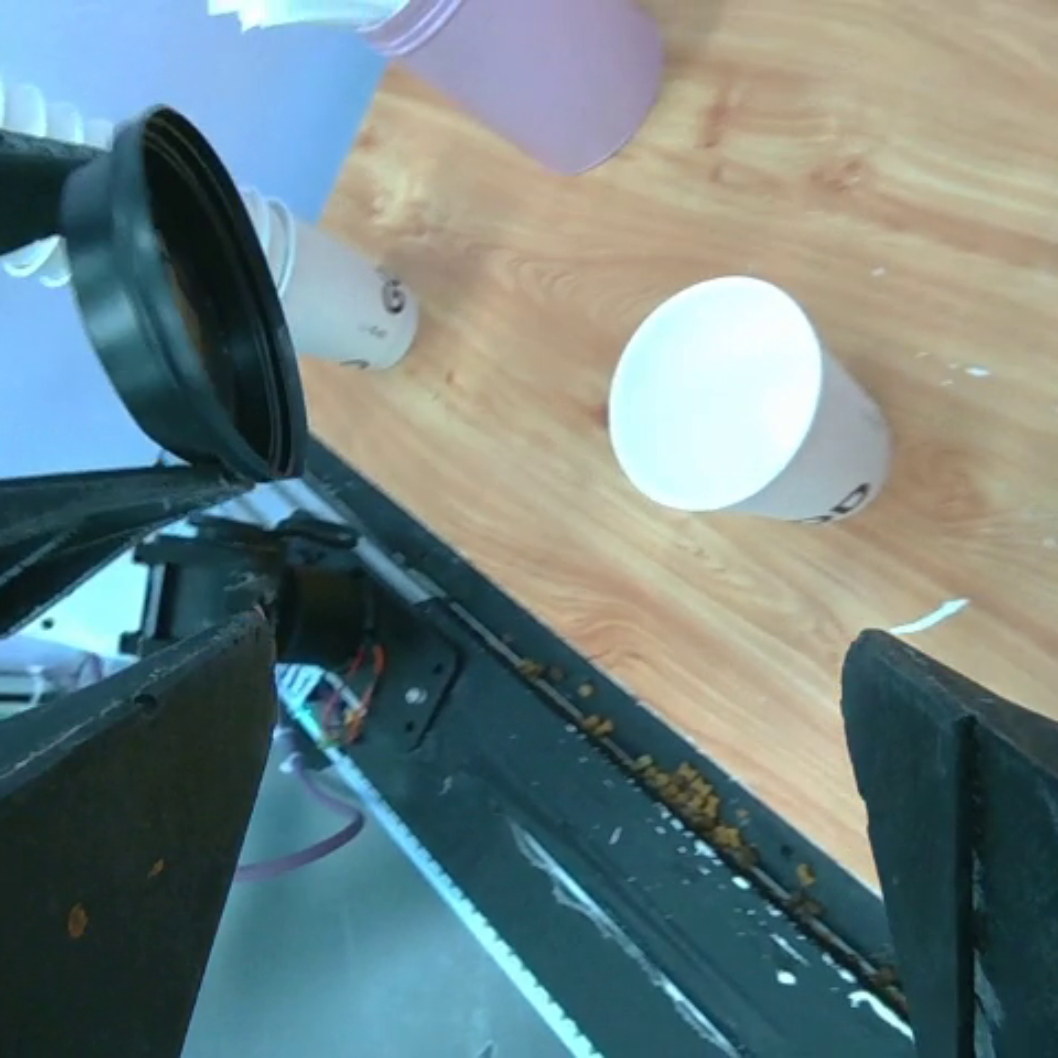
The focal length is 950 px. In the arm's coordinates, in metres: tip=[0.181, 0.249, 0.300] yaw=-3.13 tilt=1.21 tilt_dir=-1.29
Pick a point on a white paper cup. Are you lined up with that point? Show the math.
White paper cup: at (750, 430)
Spot straight below the gripper: (1008, 707)
Error right in the picture ≈ -0.056 m
Error up in the picture ≈ 0.099 m
Picture right, in the arm's axes = (cos(yaw), sin(yaw)) = (cos(-3.13), sin(-3.13)) = (-1.000, -0.012)
Picture up, in the arm's axes = (-sin(yaw), cos(yaw)) = (0.012, -1.000)
Move = error right · picture right + error up · picture up = -0.056 · (-1.000, -0.012) + 0.099 · (0.012, -1.000) = (0.057, -0.098) m
Target = tip + move = (0.181, 0.249) + (0.057, -0.098) = (0.238, 0.151) m
Length of the move = √(0.057² + (-0.098)²) = 0.113 m
Lined up (within 0.02 m)? 0.113 ≥ 0.02, so no
